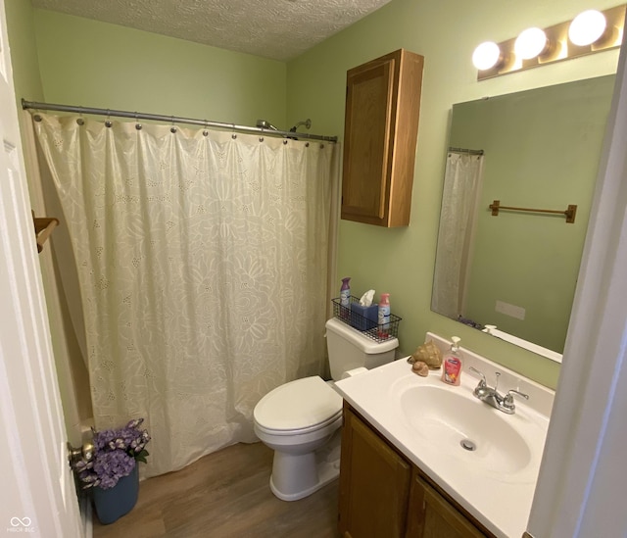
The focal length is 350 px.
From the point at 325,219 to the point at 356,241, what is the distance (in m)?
0.28

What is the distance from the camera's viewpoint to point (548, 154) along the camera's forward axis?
1.15 metres

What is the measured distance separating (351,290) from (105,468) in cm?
151

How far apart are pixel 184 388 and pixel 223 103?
1.80 meters

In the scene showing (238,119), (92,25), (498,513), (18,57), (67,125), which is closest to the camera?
(498,513)

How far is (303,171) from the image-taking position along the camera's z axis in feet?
6.78

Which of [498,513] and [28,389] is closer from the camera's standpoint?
[28,389]

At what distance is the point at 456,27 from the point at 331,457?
7.14 ft

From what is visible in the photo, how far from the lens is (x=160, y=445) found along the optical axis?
190cm

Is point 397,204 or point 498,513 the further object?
point 397,204

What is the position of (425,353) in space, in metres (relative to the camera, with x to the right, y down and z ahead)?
(0.49, 0.36, 1.50)

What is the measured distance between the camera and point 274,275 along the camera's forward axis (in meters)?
2.09

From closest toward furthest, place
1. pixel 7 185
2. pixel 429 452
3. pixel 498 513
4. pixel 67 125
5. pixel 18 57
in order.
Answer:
1. pixel 7 185
2. pixel 498 513
3. pixel 429 452
4. pixel 18 57
5. pixel 67 125

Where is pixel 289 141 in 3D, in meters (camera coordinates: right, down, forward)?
(-0.14, -0.73, 1.98)

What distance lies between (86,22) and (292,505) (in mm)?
2734

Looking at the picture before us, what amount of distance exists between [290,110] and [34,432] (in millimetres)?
2444

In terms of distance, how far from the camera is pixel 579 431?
41 centimetres

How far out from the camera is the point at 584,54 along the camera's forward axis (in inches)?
41.2

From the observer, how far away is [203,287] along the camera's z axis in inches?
74.0

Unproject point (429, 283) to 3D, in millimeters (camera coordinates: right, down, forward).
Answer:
(542, 69, 1620)

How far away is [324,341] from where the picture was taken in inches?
94.3

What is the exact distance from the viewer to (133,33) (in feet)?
6.42
